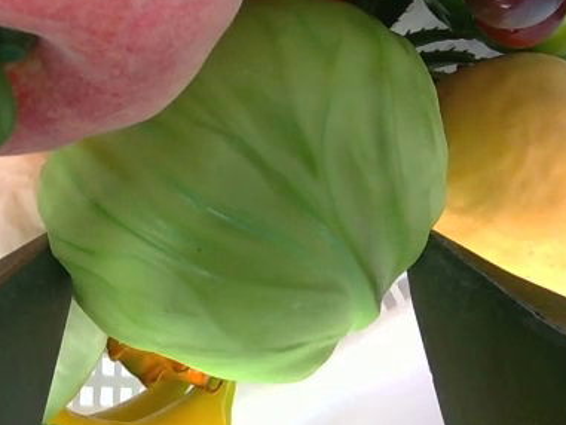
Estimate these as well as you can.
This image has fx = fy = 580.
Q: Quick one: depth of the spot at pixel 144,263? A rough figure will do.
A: Approximately 11 centimeters
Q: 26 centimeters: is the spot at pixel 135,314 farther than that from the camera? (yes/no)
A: No
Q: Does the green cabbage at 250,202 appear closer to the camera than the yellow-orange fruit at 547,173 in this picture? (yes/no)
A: Yes
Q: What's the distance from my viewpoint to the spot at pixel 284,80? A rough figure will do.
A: Approximately 11 centimeters
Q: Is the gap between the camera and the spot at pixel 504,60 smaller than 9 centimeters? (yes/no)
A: No
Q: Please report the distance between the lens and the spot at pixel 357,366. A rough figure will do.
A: Approximately 28 centimeters
